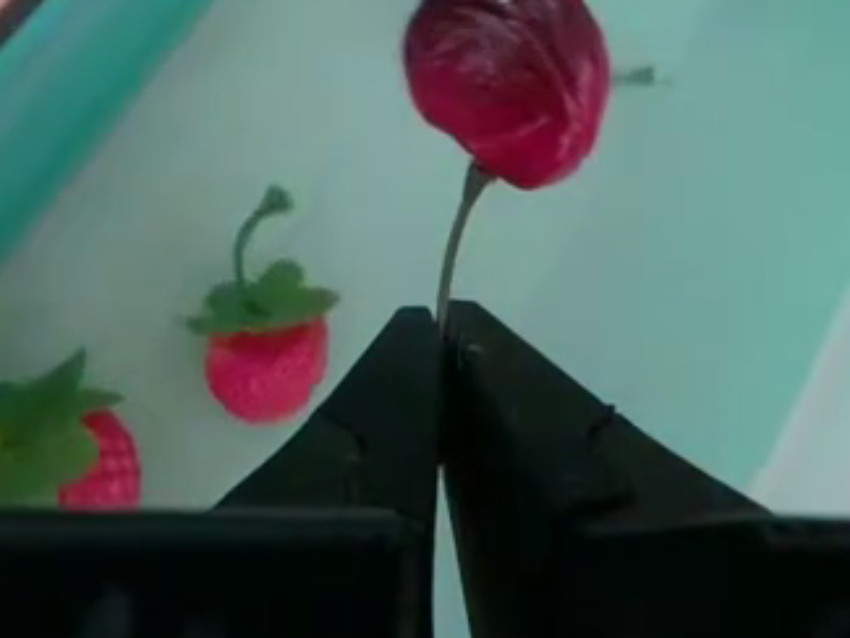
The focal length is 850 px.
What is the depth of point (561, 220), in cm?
19.2
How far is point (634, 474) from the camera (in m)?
0.063
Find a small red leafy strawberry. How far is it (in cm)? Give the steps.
Position in the image: (260, 320)
Opposite edges: (222, 283), (326, 339)
Apparent size = sqrt((326 - 222)^2 + (339 - 283)^2) = 118 px
Real size: about 2.3 cm
Distance from the camera = focal length * real size / apparent size = 850 * 2.3 / 118 = 16.6 cm
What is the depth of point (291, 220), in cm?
17.3
